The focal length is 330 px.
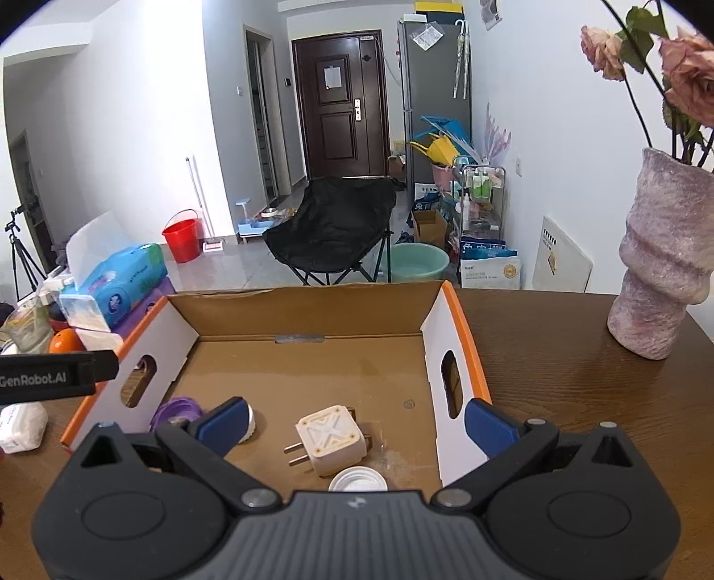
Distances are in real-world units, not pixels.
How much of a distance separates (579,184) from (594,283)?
0.34 meters

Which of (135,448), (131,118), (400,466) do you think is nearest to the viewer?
(135,448)

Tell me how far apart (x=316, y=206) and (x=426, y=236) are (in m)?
0.75

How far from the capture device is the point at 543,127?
1030mm

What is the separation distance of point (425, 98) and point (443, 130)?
581 mm

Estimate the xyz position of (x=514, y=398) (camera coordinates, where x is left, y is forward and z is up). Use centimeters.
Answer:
(-14.7, 28.6, -7.2)

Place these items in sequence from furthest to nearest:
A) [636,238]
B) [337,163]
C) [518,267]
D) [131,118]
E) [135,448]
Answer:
[337,163] > [131,118] > [518,267] > [636,238] > [135,448]

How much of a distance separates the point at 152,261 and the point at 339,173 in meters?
4.40

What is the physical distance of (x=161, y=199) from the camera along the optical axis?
243.0 centimetres

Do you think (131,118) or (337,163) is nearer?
(131,118)

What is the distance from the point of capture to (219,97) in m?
2.04

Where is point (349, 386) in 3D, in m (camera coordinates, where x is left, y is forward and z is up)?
(0.010, 0.318, -0.062)

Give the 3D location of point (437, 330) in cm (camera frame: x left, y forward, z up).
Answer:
(-7.6, 31.6, -0.8)

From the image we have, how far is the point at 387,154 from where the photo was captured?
4.04 metres

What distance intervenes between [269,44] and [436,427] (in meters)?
4.23

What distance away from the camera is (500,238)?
1.76 meters

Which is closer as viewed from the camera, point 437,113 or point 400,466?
point 400,466

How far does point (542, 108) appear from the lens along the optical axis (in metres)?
0.99

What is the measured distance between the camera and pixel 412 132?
237.3 centimetres

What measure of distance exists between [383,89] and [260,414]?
4.47m

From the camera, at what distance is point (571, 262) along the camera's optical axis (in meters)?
0.94

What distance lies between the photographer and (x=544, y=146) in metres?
1.06

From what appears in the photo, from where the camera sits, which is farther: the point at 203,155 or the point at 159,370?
the point at 203,155
